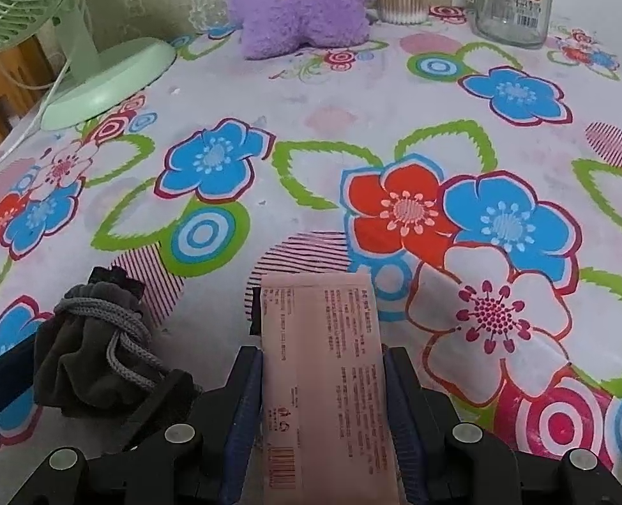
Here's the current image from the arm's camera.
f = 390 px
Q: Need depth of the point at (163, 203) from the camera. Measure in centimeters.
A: The depth of the point at (163, 203) is 21.9 centimeters.
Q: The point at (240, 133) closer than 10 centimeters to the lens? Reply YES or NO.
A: NO
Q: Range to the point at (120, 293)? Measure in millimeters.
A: The point at (120, 293) is at a depth of 147 millimeters.
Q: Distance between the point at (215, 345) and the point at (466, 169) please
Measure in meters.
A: The estimated distance from the point at (466, 169) to the point at (215, 345) is 0.156 meters.
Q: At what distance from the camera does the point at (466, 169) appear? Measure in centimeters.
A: The point at (466, 169) has a depth from the camera of 19.9 centimeters.
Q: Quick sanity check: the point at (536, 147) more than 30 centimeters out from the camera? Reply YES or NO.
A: NO
